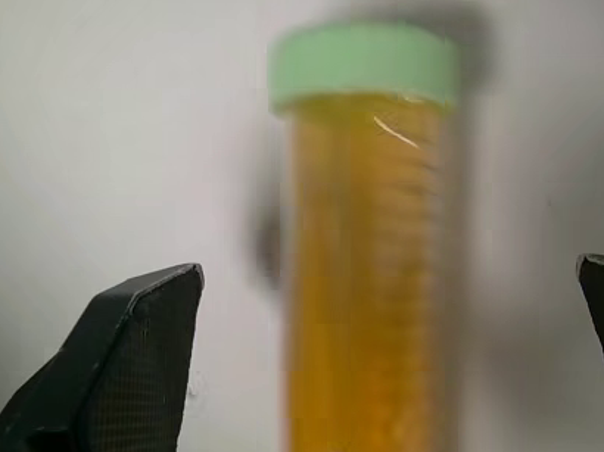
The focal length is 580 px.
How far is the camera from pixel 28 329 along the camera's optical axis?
5.52 inches

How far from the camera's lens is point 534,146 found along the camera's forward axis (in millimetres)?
117

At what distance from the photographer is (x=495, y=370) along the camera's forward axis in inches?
4.73

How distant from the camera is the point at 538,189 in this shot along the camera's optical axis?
4.64 inches

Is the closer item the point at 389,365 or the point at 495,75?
the point at 389,365

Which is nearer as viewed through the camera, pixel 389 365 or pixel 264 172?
pixel 389 365

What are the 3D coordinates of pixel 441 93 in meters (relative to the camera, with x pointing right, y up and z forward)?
(0.025, 0.024, 0.105)

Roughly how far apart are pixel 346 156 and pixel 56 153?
0.240ft

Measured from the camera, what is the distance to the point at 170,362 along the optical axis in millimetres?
89

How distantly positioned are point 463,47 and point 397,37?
2.5 cm

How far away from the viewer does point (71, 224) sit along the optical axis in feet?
0.452

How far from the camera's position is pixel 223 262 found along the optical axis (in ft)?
0.422

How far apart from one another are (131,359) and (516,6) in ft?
0.320

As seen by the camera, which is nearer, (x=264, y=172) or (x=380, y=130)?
(x=380, y=130)

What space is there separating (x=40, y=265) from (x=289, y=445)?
0.073 meters

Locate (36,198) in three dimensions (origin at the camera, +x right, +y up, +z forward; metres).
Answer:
(-0.061, 0.006, 0.140)

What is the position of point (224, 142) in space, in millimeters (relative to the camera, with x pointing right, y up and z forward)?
(-17, 18, 130)

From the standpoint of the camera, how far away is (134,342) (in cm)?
7.6

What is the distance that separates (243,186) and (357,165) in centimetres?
3.5

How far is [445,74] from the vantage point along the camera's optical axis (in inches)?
4.16
